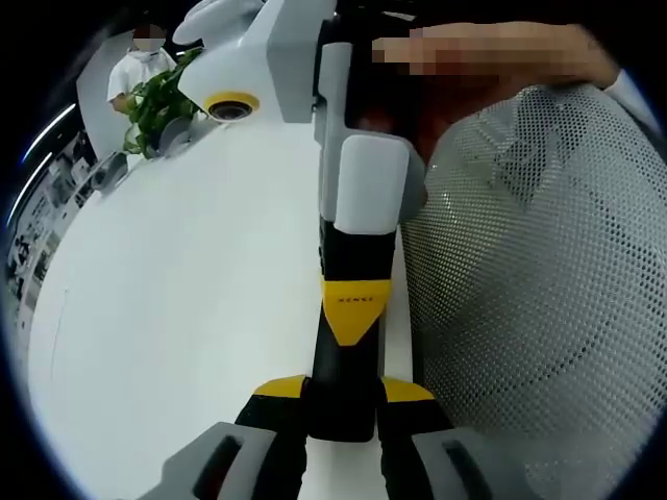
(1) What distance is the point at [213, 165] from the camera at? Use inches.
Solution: Measured from the camera, the point at [213, 165] is 11 inches away.
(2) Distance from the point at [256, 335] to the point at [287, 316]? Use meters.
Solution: distance from the point at [287, 316] to the point at [256, 335] is roughly 0.03 meters
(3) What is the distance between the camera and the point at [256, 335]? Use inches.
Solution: The z-distance from the camera to the point at [256, 335] is 5 inches.
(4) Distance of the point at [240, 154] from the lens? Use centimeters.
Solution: Looking through the camera, the point at [240, 154] is about 29 centimeters away.
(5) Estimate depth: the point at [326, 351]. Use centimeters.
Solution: Seen from the camera, the point at [326, 351] lies at a depth of 10 centimeters.
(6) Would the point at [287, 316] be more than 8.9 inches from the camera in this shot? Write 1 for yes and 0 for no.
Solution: 0
